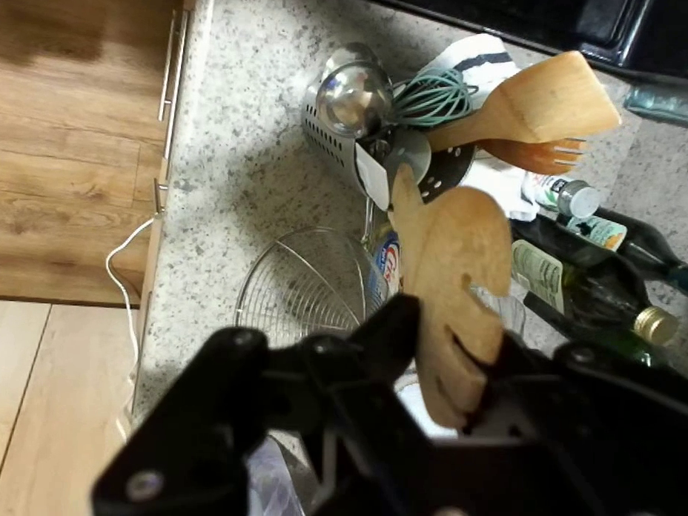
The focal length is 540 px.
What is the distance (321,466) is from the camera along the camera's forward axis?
0.118 meters

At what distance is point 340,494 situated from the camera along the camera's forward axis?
0.085 m

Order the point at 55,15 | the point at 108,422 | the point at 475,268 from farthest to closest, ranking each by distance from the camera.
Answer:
the point at 55,15, the point at 108,422, the point at 475,268

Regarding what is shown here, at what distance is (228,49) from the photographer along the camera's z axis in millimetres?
558

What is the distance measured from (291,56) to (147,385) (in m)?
0.445

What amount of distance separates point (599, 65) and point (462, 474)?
0.713 meters

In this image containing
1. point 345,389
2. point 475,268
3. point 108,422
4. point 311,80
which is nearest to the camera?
point 345,389

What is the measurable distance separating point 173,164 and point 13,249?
1.066 meters

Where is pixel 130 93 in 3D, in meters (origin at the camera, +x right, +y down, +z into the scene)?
(-0.534, -0.412, 1.336)

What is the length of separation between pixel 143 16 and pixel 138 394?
0.975 meters

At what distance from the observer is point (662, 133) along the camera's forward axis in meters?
0.745

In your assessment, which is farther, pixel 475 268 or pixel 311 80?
pixel 311 80

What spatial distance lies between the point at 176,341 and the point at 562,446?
64.6 cm

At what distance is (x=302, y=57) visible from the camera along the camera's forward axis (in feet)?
1.920

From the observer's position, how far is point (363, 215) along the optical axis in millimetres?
685

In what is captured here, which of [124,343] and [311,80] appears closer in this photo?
[311,80]

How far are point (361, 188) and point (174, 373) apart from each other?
38.9 centimetres

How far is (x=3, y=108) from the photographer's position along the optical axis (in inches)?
49.61

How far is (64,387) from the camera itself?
1.111 meters

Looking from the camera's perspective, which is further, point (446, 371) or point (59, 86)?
point (59, 86)

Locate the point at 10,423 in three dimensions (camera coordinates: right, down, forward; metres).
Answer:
(-0.620, 0.309, 0.981)

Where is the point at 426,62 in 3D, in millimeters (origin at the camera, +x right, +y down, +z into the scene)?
(94, -225, 632)

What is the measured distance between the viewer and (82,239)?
144.8cm
